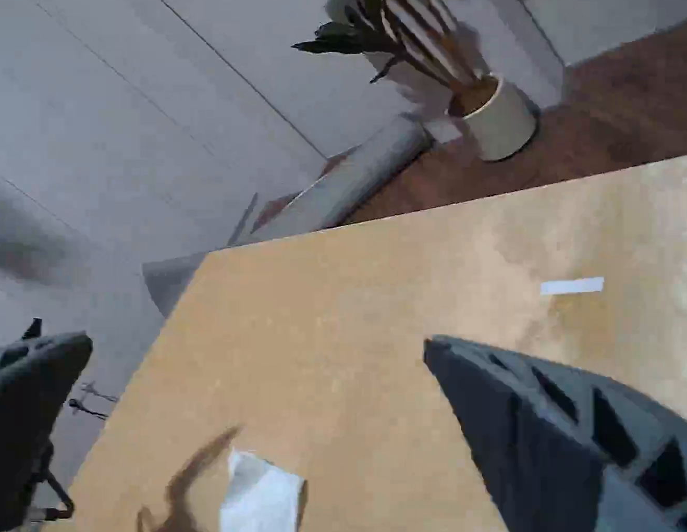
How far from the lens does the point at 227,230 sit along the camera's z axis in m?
2.689

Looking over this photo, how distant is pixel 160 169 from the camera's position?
8.039 feet

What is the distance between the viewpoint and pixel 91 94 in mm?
2221

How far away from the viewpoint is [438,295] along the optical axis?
1.512 feet

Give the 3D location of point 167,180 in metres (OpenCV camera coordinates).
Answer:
(-0.884, -0.423, 2.472)

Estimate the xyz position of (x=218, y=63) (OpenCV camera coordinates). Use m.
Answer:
(-0.572, -0.952, 2.257)

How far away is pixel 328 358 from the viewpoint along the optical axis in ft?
1.671

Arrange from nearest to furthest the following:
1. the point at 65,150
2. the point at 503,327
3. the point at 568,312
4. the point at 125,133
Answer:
1. the point at 568,312
2. the point at 503,327
3. the point at 65,150
4. the point at 125,133

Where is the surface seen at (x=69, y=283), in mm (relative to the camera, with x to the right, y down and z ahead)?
(-1203, 103, 2104)

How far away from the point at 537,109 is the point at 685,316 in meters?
1.608

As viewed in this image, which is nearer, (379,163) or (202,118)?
(379,163)

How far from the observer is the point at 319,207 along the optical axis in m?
2.044

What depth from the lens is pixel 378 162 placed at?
1.991 metres

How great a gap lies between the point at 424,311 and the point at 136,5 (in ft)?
7.078

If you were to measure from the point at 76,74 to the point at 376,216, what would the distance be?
5.202 feet

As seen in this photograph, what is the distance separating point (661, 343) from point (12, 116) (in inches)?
95.96

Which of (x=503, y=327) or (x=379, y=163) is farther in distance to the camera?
(x=379, y=163)

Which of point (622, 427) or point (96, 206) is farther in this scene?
point (96, 206)

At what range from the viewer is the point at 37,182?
203.4cm

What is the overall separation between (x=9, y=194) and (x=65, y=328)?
640 mm

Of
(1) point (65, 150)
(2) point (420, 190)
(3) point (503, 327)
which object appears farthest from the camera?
(1) point (65, 150)

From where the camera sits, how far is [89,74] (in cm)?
221.8

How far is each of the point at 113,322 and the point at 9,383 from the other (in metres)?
2.382
